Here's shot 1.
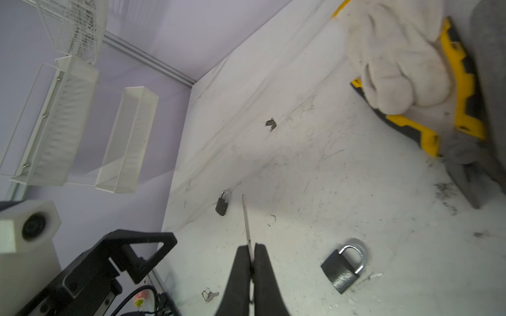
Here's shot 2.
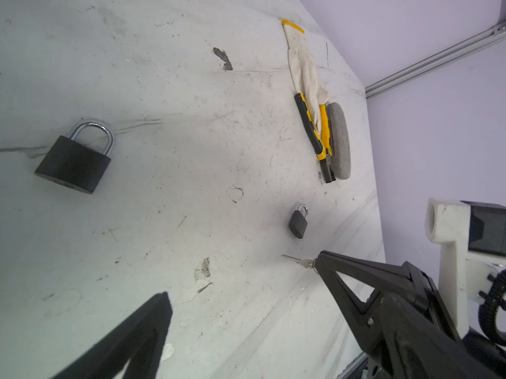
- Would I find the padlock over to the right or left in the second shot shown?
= left
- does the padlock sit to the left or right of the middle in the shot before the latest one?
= right
